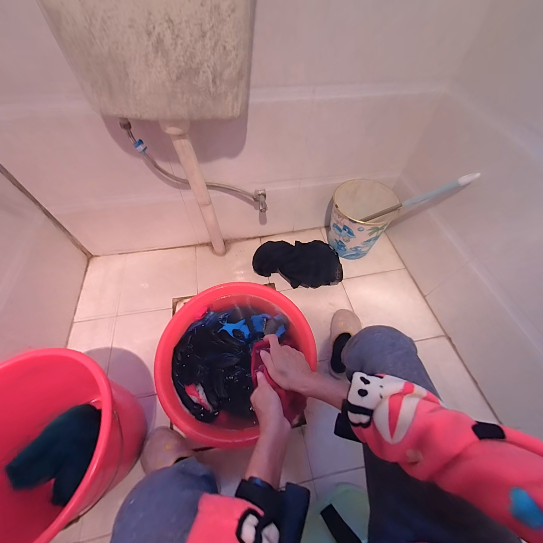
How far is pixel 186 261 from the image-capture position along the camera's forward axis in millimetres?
1076

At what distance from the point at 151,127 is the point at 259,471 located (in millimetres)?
839

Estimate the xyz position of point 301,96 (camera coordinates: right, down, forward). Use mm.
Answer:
(87, -514, 694)

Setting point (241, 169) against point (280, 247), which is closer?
point (241, 169)

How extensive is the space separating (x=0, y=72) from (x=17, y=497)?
0.97 meters

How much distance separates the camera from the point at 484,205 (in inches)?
27.74

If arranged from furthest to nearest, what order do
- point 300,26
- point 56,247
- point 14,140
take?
point 56,247 → point 14,140 → point 300,26

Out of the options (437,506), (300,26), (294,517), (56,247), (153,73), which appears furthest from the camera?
(56,247)

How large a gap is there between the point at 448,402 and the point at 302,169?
0.96 meters

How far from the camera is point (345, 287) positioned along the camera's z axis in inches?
40.05

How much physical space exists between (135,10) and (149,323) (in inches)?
33.94

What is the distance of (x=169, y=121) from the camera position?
0.60m

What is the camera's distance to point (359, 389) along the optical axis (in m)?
0.37

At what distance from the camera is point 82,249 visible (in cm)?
101.1

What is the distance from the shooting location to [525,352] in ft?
2.10

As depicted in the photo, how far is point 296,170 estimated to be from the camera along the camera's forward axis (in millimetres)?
895

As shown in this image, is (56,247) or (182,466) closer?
(182,466)

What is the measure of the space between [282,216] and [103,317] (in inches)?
32.99

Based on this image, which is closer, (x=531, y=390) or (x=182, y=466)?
(x=182, y=466)

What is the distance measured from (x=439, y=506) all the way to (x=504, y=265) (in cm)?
63.3

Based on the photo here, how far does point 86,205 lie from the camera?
0.88m

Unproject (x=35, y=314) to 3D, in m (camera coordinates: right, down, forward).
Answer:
(-0.742, 0.134, 0.743)

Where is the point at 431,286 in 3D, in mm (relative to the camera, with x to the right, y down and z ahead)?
(646, 62, 954)
